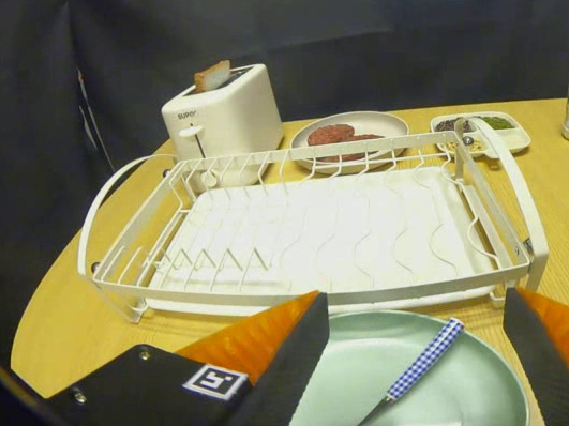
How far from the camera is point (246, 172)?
539 mm

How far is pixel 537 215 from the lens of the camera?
0.651 ft

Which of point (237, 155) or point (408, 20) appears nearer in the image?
point (237, 155)

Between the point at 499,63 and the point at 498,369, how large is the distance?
2.702 feet

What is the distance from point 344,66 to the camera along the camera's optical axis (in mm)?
757

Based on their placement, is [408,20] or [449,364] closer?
[449,364]

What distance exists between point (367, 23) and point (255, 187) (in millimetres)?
519

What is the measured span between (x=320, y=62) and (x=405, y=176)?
469 mm

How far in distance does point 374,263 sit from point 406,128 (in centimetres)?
33.6

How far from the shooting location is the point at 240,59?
793mm

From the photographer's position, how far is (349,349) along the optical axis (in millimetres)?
267

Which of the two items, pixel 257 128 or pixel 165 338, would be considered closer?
pixel 165 338

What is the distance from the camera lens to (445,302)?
275mm

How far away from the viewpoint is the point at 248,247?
0.429 metres

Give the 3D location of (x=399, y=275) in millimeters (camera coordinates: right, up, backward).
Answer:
(107, -72, -326)

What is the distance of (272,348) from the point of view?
11.4 centimetres

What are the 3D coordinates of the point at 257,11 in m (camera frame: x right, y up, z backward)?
(-0.109, 0.527, -0.711)

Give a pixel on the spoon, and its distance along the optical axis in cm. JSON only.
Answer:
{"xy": [379, 404], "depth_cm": 21.3}
